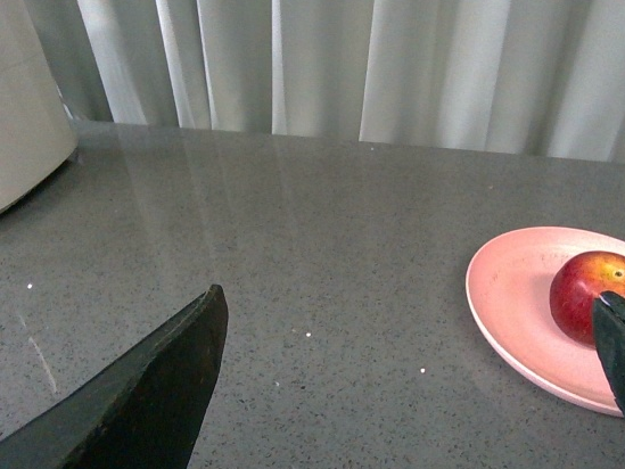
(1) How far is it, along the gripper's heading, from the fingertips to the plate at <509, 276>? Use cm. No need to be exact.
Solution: about 29 cm
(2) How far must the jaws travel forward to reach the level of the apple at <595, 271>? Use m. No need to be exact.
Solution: about 0.22 m
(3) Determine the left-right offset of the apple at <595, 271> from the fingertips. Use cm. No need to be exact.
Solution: right: 18 cm
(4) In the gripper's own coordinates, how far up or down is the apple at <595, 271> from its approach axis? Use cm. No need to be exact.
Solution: down: 16 cm
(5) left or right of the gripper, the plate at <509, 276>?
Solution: right
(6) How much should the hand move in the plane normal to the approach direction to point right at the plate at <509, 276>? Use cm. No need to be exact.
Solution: right: 14 cm, down: 22 cm
